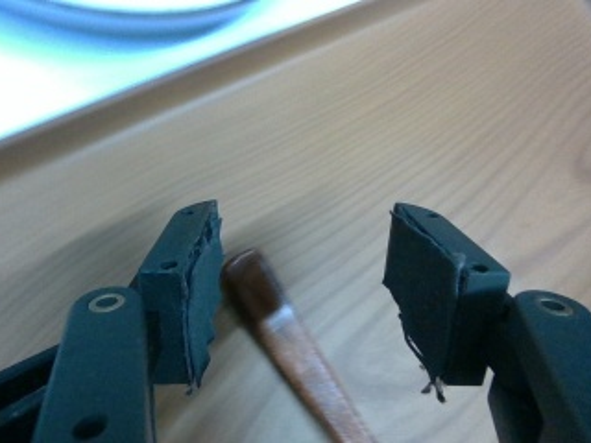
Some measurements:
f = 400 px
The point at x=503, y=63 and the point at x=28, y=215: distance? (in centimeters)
around 22.6 cm
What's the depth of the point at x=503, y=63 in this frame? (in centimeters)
around 21.4 cm
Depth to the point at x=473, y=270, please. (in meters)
around 0.076 m
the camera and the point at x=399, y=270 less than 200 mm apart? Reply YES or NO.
YES
